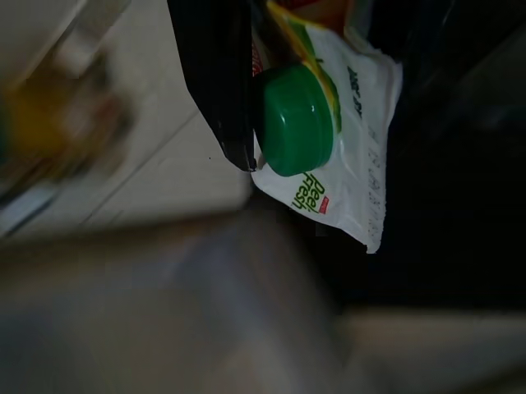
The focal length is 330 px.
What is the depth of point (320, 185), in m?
0.103
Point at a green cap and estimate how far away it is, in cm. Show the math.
Position in the image: (297, 120)
Opposite edges: (277, 68), (307, 171)
Size in pixels = √((307 − 277)² + (171 − 68)²) = 107 px
Real size ≈ 2.5 cm
Distance from the camera = focal length × real size ÷ size in pixels = 330 × 2.5 ÷ 107 = 7.7 cm
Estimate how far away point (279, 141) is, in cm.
7.4
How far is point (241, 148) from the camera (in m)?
0.083
